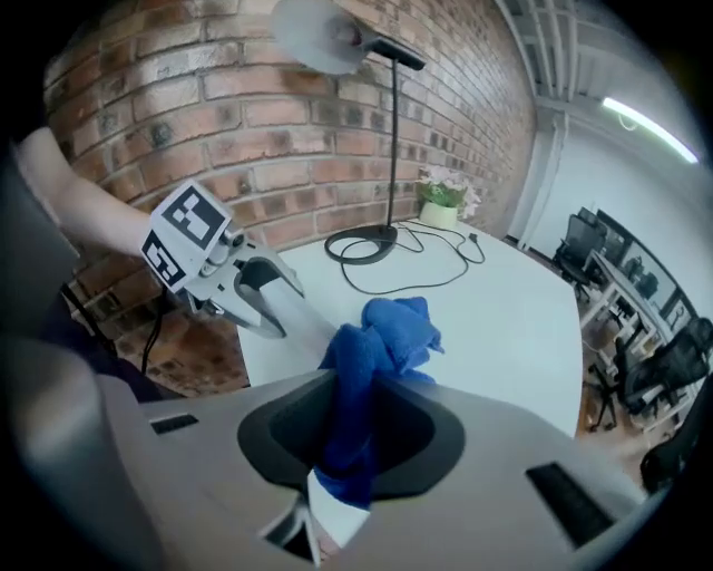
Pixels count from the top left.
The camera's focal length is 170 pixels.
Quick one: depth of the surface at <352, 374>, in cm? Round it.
Somewhere near 9 cm.
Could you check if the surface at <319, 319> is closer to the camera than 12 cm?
nope
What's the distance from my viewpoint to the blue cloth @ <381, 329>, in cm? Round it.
The depth is 11 cm.
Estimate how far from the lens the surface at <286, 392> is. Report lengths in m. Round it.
It's 0.06 m away.
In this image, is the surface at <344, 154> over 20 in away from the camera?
nope
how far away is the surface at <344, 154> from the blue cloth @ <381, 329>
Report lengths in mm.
I get 388 mm.
